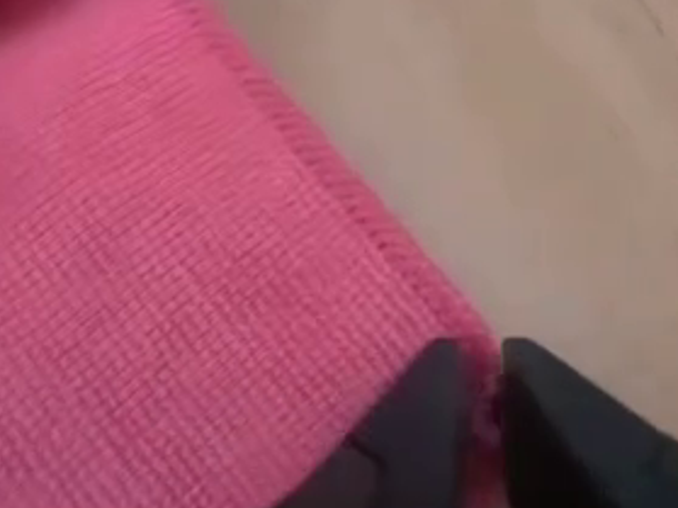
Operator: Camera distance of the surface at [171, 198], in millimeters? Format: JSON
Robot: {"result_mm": 119}
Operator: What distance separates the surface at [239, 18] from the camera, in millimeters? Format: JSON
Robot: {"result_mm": 142}
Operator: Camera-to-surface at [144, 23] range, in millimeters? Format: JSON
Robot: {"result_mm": 129}
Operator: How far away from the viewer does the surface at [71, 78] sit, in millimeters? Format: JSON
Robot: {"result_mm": 127}
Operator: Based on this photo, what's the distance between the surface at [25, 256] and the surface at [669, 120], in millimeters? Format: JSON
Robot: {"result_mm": 99}
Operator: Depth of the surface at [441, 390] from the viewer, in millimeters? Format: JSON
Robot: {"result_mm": 87}
